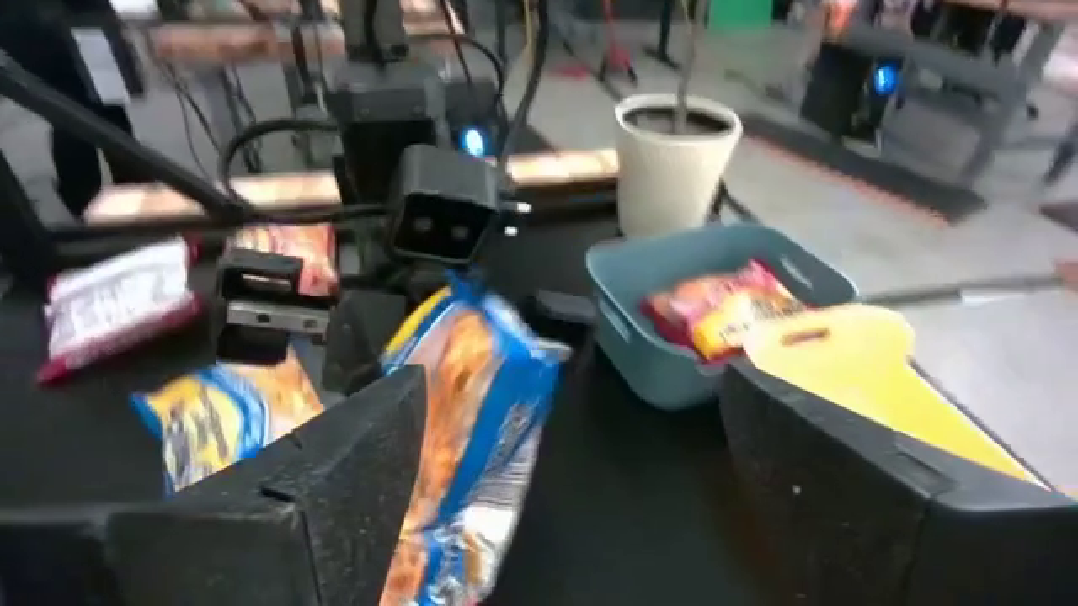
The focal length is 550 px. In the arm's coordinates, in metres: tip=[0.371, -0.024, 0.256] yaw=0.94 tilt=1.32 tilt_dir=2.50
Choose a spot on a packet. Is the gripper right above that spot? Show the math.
Packet: pixel (472, 419)
Spot straight below the gripper: below the picture
Gap right in the picture: about -0.028 m
Gap up in the picture: about 0.034 m
Picture right, in the arm's axes = (cos(yaw), sin(yaw)) = (cos(0.94), sin(0.94)) = (0.590, 0.808)
Picture up, in the arm's axes = (-sin(yaw), cos(yaw)) = (-0.808, 0.590)
Move = gap right * picture right + gap up * picture up = -0.028 * (0.590, 0.808) + 0.034 * (-0.808, 0.590) = (-0.044, -0.003) m
Target = tip + move = (0.371, -0.024) + (-0.044, -0.003) = (0.327, -0.027) m
Distance to move = sqrt((-0.044)^2 + (-0.003)^2) = 0.044 m
Lined up (within 0.02 m)? 0.044 >= 0.02, so no
